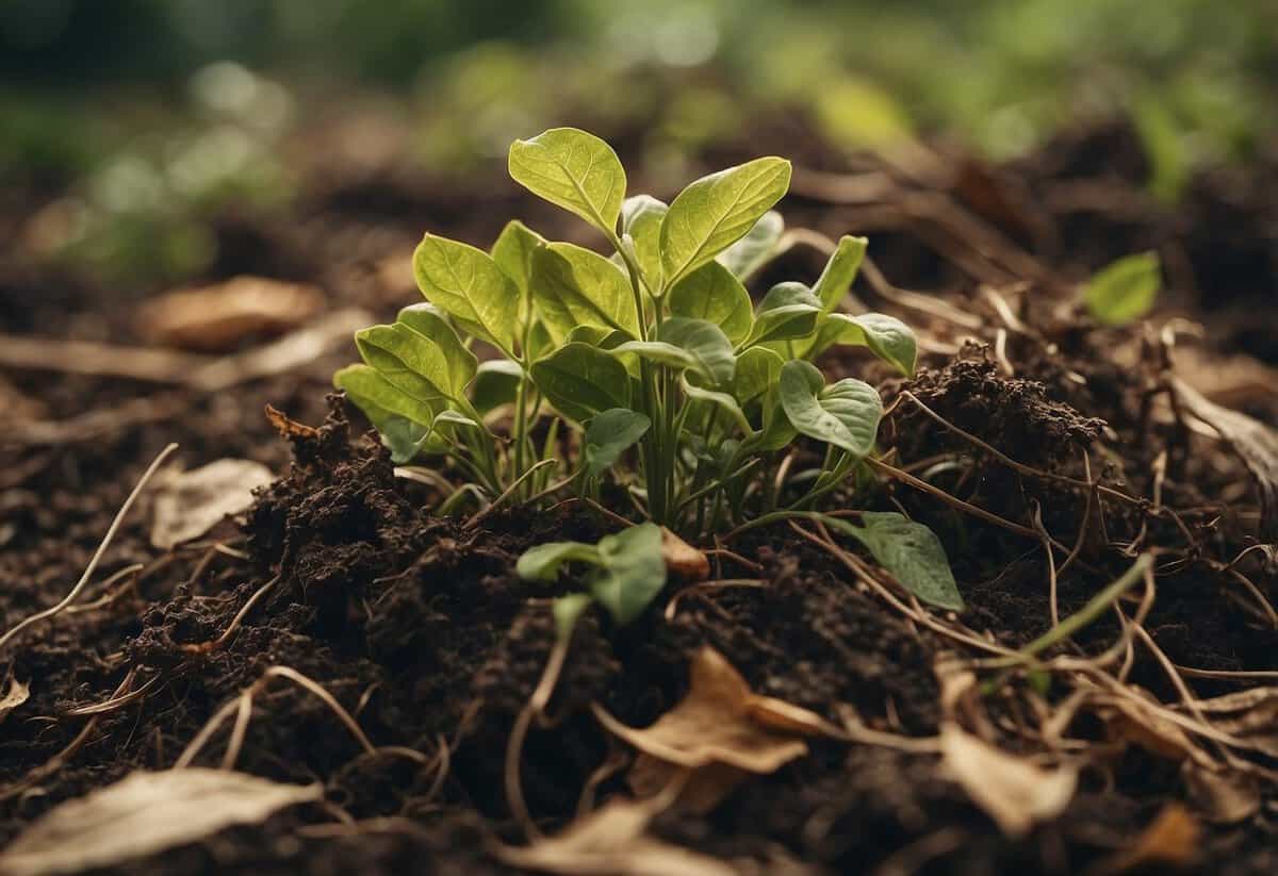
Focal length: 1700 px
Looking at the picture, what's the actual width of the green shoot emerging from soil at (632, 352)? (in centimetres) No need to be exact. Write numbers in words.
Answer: twelve centimetres
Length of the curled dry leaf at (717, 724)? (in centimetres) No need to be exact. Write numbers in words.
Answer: four centimetres
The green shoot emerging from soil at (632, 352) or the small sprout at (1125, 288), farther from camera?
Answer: the small sprout
